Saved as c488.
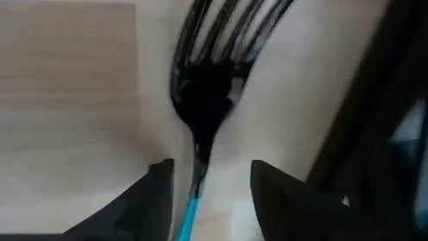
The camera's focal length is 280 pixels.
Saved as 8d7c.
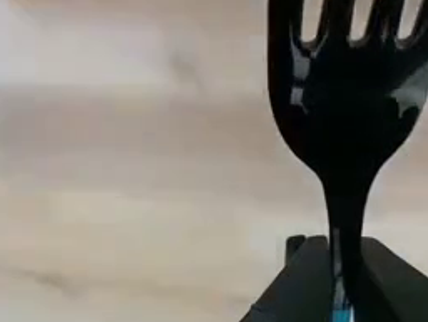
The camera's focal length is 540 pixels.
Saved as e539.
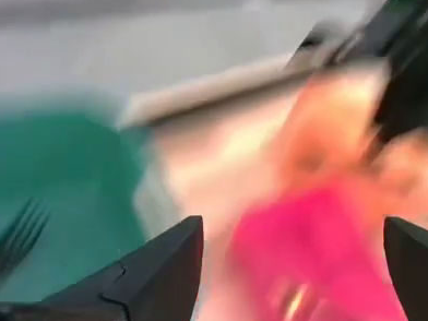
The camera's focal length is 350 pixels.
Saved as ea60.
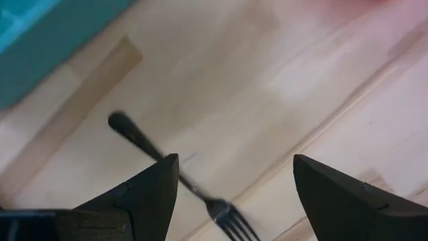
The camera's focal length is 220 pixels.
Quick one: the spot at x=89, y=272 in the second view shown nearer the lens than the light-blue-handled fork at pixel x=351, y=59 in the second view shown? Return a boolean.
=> false
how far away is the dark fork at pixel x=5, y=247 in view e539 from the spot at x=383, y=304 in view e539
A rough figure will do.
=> approx. 35 cm
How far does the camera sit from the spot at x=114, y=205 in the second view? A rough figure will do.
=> approx. 24 cm
